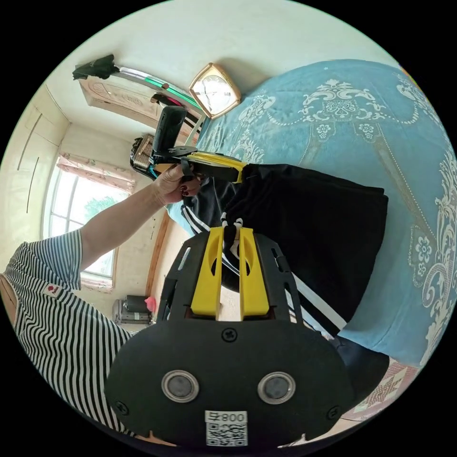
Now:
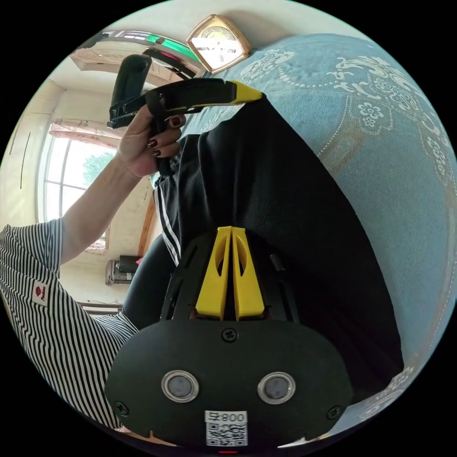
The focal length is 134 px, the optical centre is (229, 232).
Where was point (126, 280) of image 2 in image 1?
[134, 319]
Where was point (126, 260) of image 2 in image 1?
[133, 300]
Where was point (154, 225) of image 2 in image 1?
[161, 264]
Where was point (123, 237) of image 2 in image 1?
[130, 276]
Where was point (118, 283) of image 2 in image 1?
[125, 322]
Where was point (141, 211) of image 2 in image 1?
[148, 250]
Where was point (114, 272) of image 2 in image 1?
[121, 311]
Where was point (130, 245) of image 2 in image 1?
[137, 284]
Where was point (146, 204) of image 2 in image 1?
[152, 243]
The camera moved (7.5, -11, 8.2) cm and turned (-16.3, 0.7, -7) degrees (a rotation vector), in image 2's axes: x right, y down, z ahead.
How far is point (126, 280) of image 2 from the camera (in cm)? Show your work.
Same point in image 1: (134, 319)
Lens distortion: too large to triangulate
Depth ~ 247.7 cm
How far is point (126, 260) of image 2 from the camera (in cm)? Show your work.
Same point in image 1: (133, 300)
Lens distortion: too large to triangulate
Depth ~ 250.8 cm
